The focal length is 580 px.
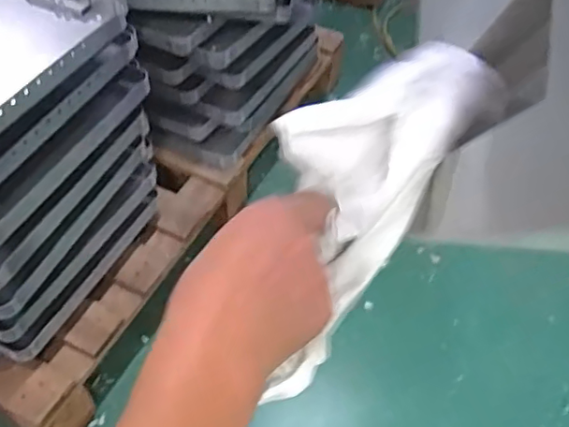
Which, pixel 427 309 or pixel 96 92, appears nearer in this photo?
pixel 96 92

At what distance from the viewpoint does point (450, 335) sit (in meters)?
1.042

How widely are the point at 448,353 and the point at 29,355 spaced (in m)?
0.686

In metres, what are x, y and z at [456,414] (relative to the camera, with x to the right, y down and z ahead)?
(0.286, 0.334, 0.958)

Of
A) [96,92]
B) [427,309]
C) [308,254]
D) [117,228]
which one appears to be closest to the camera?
[308,254]

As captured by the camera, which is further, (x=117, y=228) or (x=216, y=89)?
(x=216, y=89)

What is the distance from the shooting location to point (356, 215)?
1.076 ft

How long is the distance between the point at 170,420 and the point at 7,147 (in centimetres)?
49.2

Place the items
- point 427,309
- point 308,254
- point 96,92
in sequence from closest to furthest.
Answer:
point 308,254
point 96,92
point 427,309

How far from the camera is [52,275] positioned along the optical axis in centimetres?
78.0

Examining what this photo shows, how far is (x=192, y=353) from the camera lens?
265 millimetres

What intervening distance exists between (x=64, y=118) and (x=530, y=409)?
84.5 cm

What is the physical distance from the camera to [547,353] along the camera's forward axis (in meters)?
1.017

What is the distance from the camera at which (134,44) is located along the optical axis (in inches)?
33.49

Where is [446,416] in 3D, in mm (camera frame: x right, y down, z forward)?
(270, 337, 958)

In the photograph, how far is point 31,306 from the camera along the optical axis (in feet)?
2.489

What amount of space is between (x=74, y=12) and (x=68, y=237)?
0.301 m

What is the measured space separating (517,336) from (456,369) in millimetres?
132

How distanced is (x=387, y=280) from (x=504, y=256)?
0.780 ft

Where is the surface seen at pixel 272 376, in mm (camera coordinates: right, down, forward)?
(-6, 89, 315)

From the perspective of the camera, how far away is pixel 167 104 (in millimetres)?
1050

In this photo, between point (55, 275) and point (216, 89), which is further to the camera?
point (216, 89)

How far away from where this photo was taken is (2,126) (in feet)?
2.019
